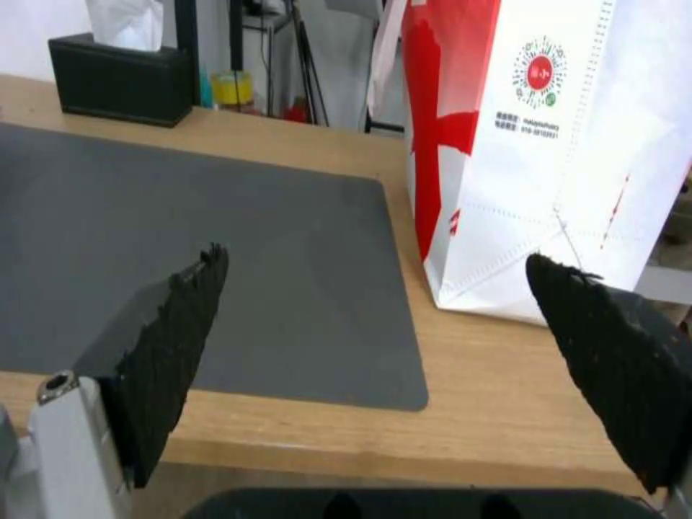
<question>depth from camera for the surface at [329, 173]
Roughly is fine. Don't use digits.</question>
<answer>Six hundred twenty-six millimetres.</answer>
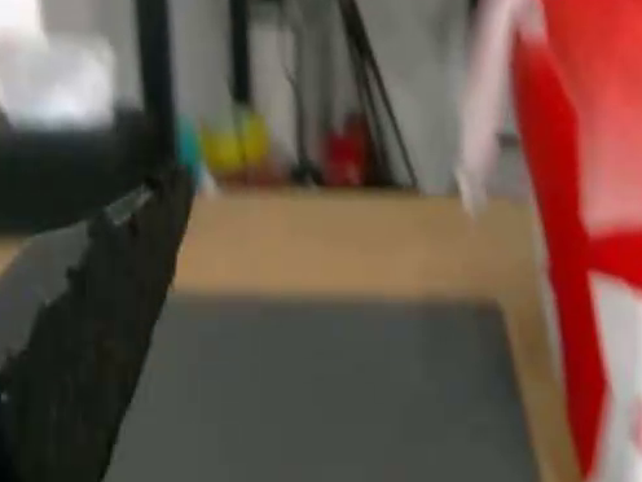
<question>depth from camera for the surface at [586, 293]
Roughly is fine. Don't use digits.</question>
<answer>Three hundred forty-four millimetres.</answer>
